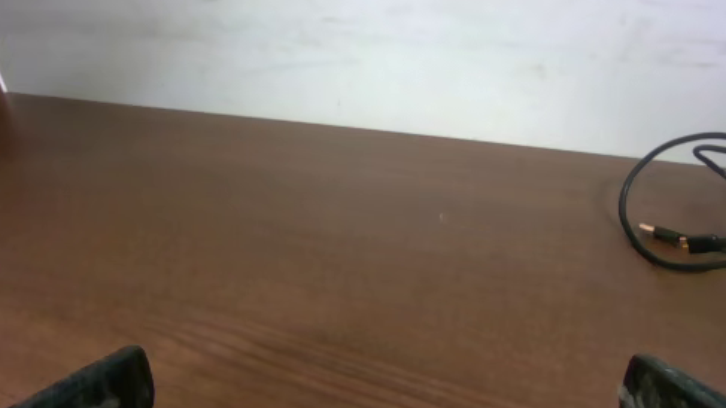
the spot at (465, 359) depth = 31 cm
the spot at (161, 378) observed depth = 32 cm
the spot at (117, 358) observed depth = 9 cm
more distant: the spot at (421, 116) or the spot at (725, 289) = the spot at (421, 116)
